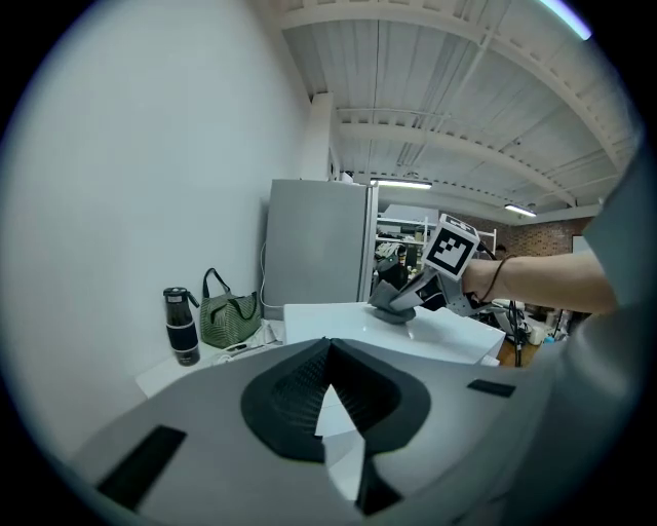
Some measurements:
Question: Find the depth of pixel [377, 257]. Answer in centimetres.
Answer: about 187.3 cm

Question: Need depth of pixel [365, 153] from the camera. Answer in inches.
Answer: about 112.5 in

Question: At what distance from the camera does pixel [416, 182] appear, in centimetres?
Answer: about 286.0 cm

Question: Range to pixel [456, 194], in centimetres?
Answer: about 340.0 cm

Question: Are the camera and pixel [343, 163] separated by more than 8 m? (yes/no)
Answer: no

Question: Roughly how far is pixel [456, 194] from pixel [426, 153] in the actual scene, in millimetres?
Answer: about 1921 mm

